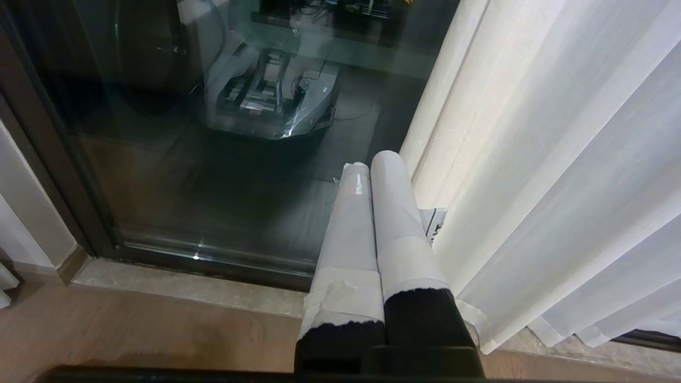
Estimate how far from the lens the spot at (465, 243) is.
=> Around 67.8 cm
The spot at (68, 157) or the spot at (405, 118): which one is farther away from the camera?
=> The spot at (68, 157)
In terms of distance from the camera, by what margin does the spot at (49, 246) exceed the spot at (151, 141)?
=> Around 14.1 cm
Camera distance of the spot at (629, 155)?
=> Around 56.7 cm
